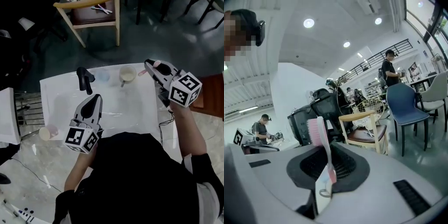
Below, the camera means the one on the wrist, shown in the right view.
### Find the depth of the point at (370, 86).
496cm

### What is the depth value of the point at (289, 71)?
227cm

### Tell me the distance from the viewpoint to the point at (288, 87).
216cm

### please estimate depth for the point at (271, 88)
117cm

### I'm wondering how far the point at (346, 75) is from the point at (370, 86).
247cm

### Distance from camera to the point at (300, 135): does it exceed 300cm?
No

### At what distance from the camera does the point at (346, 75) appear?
588cm

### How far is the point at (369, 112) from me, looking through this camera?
45cm

